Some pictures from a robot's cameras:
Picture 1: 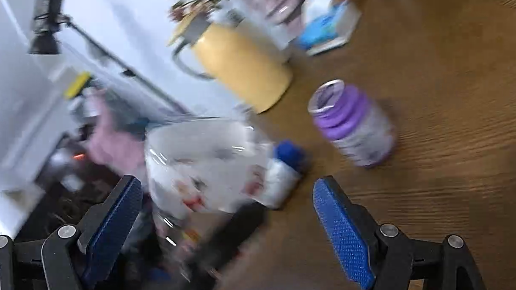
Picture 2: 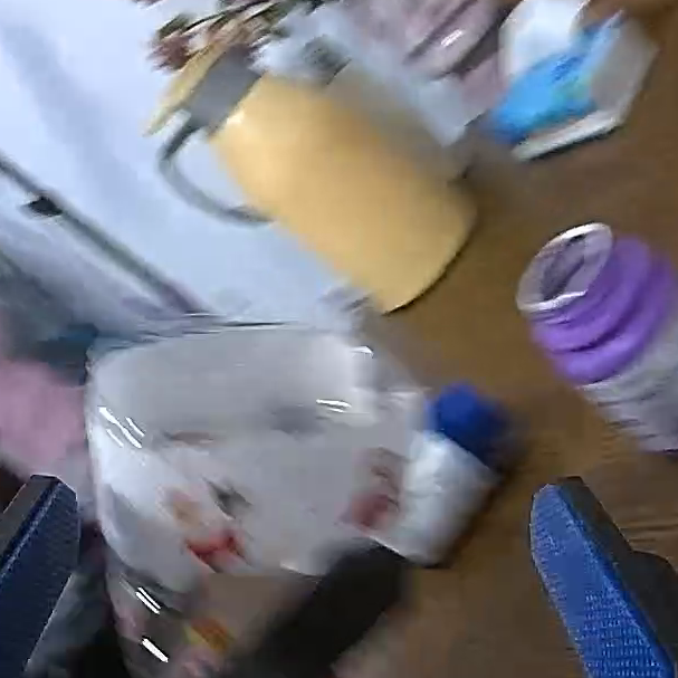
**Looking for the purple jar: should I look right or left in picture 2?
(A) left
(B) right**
(B) right

